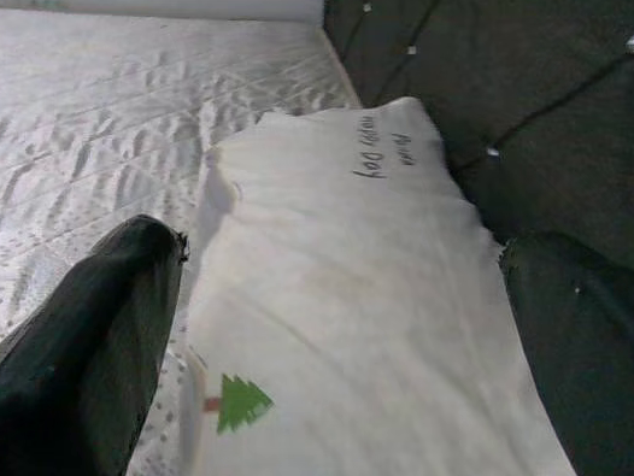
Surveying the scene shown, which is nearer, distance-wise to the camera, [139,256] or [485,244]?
[139,256]

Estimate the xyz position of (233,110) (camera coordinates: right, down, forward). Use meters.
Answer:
(-0.163, -0.246, 0.943)

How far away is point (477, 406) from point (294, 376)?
0.121 meters

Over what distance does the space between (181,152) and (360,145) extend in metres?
0.387

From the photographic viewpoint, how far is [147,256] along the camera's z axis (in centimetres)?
8.1

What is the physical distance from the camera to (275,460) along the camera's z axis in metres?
0.314

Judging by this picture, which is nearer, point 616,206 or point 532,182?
point 616,206

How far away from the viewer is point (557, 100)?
0.429 meters

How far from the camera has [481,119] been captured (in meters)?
0.553

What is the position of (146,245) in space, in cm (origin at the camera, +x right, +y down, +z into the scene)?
(-2.9, 0.1, 8.4)

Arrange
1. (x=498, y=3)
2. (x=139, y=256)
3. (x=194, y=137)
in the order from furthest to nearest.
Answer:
(x=194, y=137)
(x=498, y=3)
(x=139, y=256)

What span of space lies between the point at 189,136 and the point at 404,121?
15.94 inches

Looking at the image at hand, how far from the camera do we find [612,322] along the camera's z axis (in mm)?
71

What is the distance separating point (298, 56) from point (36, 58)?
1.896 feet

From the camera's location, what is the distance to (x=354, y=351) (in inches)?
13.61

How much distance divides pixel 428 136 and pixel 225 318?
1.196ft

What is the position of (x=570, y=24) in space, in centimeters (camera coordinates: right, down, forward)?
(21.1, -17.8, 41.2)

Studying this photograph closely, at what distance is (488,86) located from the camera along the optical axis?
1.760ft

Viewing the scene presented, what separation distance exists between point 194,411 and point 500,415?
0.217m

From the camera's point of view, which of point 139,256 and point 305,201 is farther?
point 305,201

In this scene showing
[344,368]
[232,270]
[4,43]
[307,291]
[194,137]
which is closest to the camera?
[344,368]

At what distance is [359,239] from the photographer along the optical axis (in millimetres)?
417

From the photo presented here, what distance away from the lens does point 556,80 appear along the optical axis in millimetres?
430
